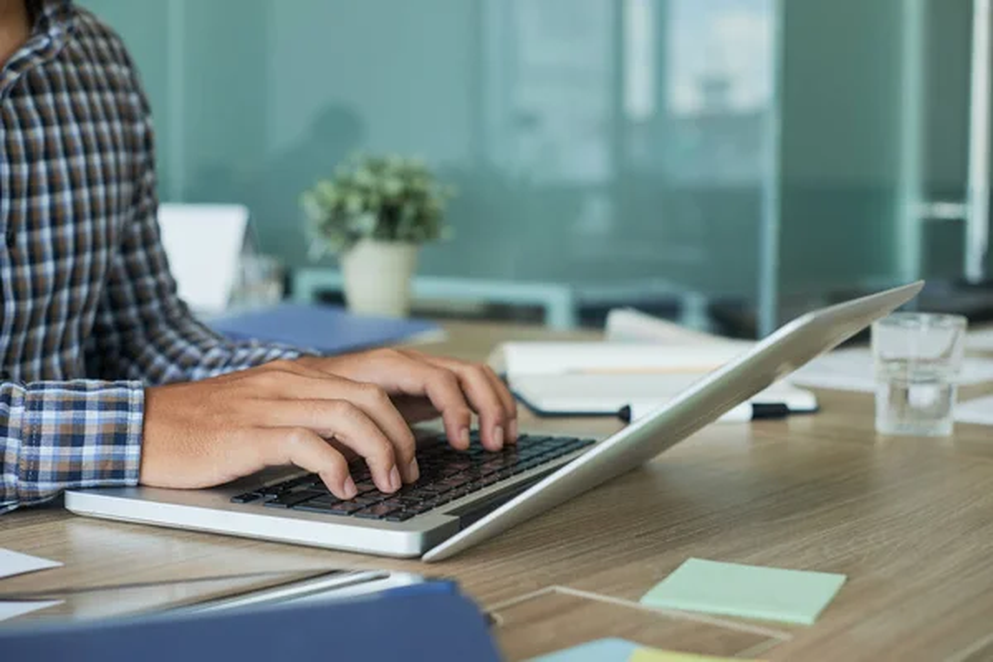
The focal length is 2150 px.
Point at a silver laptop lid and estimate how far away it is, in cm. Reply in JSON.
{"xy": [687, 411], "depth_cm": 130.1}
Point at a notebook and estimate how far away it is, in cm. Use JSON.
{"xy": [323, 328], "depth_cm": 232.4}
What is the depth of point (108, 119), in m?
1.833
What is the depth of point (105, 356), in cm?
187.5
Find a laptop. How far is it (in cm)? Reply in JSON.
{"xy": [482, 474], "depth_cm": 140.0}
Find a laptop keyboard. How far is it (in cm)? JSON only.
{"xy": [427, 489], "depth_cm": 134.6}
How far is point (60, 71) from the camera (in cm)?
178.0
